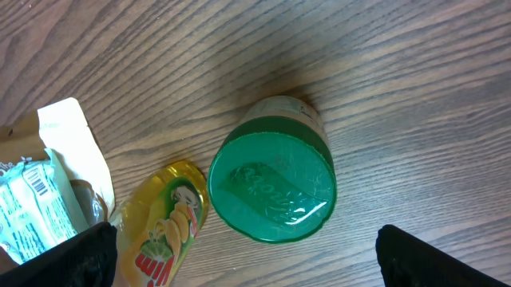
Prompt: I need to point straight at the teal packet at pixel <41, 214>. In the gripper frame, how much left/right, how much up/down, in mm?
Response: You'd move 186 millimetres to the left and 80 millimetres down.

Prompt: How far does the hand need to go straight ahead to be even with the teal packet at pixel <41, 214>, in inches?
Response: Around 4.2 inches forward.

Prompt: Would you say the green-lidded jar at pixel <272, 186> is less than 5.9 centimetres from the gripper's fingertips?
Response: yes

